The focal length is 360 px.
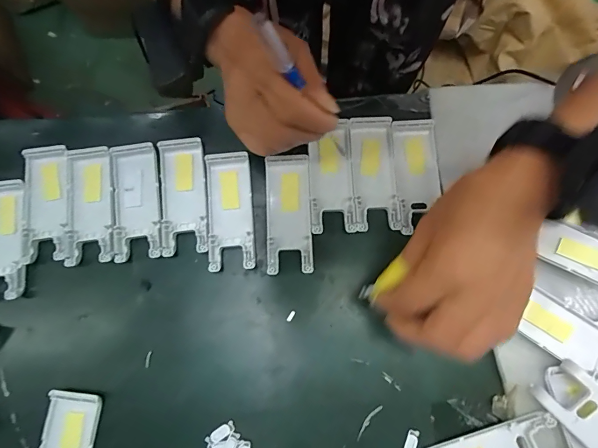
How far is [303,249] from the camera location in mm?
313

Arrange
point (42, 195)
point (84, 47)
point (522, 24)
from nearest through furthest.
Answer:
1. point (42, 195)
2. point (522, 24)
3. point (84, 47)

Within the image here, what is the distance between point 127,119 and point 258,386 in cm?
27.4

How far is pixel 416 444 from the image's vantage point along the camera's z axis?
11.05 inches

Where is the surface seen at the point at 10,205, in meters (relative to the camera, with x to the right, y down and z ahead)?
(-0.260, -0.017, 0.327)

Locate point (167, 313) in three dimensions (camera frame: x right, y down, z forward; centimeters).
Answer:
(-11.2, 7.7, 31.0)

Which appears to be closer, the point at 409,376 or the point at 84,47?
the point at 409,376

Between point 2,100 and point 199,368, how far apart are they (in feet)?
3.73

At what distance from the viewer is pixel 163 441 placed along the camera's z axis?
0.29 metres

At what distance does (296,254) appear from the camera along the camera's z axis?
1.041 ft

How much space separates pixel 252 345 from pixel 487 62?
1117mm

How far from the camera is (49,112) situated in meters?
1.15

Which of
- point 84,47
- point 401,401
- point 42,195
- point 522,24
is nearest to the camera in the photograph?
point 401,401

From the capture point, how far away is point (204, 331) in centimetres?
30.7

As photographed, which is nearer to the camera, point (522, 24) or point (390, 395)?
point (390, 395)

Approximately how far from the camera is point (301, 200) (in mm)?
326

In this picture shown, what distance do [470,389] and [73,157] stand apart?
0.39 m

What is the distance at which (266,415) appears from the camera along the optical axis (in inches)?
11.41

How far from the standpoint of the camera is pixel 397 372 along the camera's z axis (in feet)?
0.97

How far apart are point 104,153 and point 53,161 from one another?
49mm

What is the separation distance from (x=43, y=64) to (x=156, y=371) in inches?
51.41

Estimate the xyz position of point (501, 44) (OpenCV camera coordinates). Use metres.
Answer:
(0.550, -0.489, 0.990)
